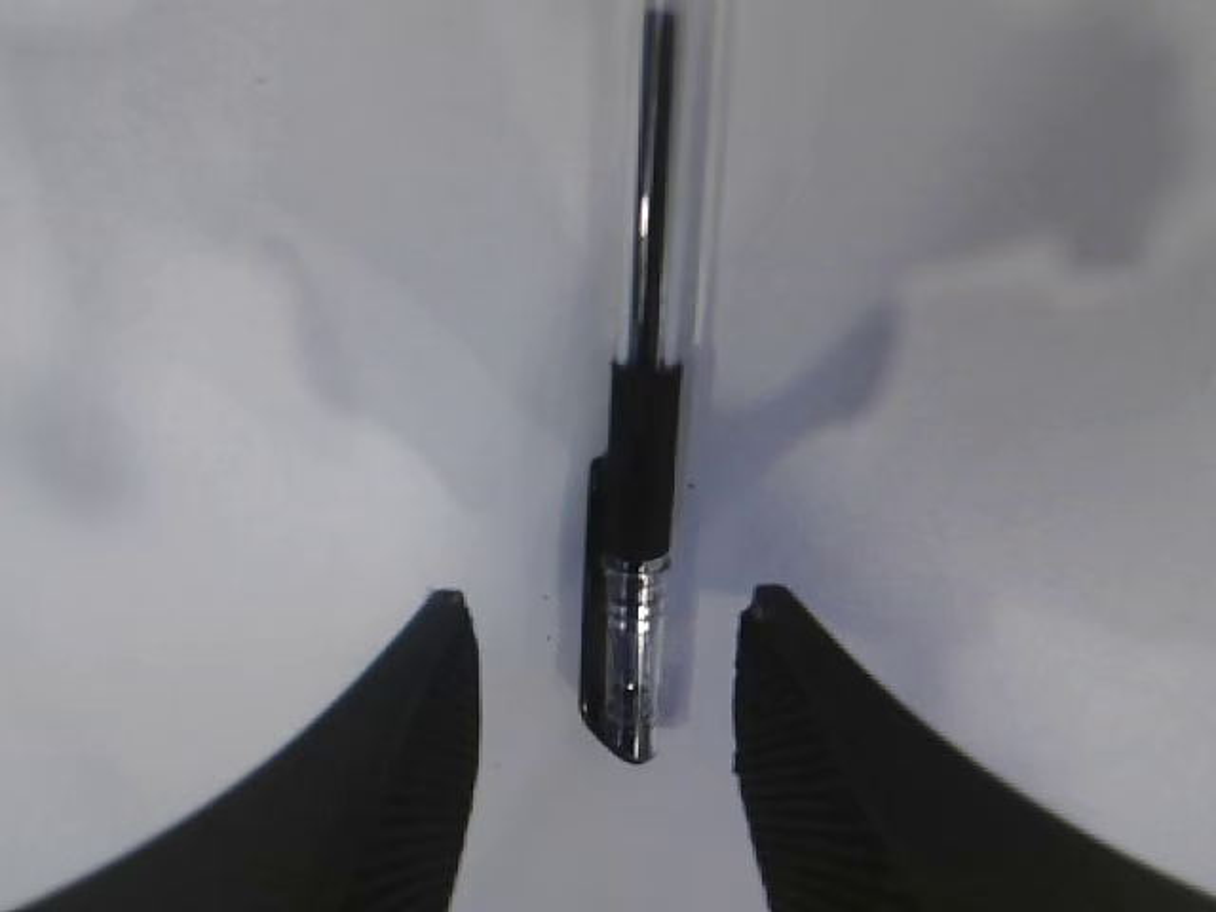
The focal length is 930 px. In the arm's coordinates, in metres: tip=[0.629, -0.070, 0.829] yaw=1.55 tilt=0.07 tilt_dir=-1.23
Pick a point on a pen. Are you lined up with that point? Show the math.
Pen: pixel (643, 477)
Where the gripper would land: (610, 527)
Offset right in the picture: about 0.005 m
Offset up in the picture: about 0.008 m
Picture right, in the arm's axes = (cos(yaw), sin(yaw)) = (cos(1.55), sin(1.55)) = (0.021, 1.000)
Picture up, in the arm's axes = (-sin(yaw), cos(yaw)) = (-1.000, 0.021)
Move = offset right * picture right + offset up * picture up = 0.005 * (0.021, 1.000) + 0.008 * (-1.000, 0.021) = (-0.008, 0.005) m
Goal = tip + move = (0.629, -0.070) + (-0.008, 0.005) = (0.621, -0.065) m
Length of the move = sqrt((-0.008)^2 + 0.005^2) = 0.009 m
Lined up (within 0.02 m)? 0.009 < 0.02, so yes
